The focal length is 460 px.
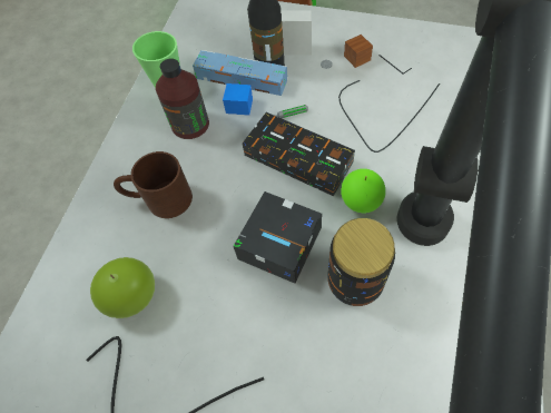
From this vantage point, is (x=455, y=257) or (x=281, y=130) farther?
(x=281, y=130)

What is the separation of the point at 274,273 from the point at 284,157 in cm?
19.3

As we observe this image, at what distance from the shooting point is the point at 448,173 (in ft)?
1.847

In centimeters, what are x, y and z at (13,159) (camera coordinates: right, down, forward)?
(-96.7, -18.2, 185.7)

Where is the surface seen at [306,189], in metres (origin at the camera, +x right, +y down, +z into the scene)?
(0.055, -0.029, 0.789)

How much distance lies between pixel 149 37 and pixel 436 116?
0.556 m

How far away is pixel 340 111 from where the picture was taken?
86.5 centimetres

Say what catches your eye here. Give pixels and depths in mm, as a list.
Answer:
- mug (157, 177): 792 mm
- jar (360, 261): 587 mm
- block (357, 50): 884 mm

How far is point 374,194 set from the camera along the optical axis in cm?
70.9

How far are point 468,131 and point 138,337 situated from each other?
1.717ft

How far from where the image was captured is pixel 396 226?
74.5 centimetres

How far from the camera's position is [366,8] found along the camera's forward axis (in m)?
2.170

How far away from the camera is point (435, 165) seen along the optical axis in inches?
22.50

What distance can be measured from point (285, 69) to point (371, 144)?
0.221 m

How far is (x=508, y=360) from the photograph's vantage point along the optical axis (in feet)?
0.846

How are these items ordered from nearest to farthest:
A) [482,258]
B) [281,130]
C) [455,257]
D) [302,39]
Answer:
1. [482,258]
2. [455,257]
3. [281,130]
4. [302,39]

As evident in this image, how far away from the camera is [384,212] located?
75.8cm
